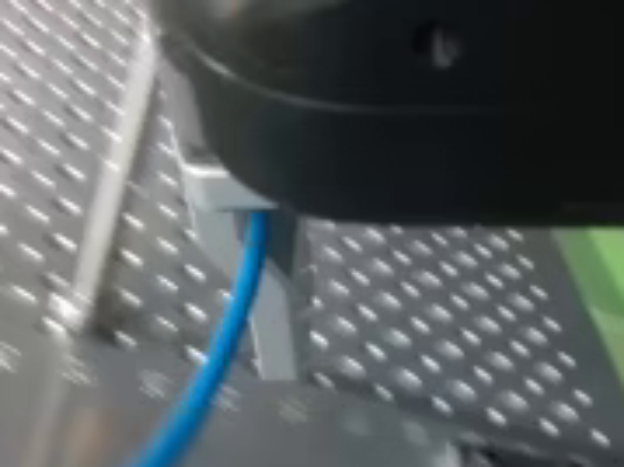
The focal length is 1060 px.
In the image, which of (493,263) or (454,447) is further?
(493,263)

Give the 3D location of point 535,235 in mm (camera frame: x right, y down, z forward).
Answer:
(96, 0, 453)

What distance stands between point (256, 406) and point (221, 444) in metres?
0.020

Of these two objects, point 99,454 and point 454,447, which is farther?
point 454,447

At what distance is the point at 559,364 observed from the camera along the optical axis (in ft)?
1.236

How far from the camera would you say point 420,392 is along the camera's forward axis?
33.5cm

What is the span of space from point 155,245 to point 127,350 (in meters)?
0.055

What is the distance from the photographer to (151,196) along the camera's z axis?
37.2cm

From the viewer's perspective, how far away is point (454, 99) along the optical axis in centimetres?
8.3

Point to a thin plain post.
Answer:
(109, 179)

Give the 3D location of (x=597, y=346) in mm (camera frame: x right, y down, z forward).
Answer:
(109, 43, 395)

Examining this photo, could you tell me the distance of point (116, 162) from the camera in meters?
0.283

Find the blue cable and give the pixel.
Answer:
(172, 433)

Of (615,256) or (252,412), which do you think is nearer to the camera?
(252,412)

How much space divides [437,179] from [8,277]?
24.5cm

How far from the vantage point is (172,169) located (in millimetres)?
392

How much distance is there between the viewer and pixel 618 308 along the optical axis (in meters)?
0.427

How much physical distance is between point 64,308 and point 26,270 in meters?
0.018

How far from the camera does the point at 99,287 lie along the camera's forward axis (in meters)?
0.304
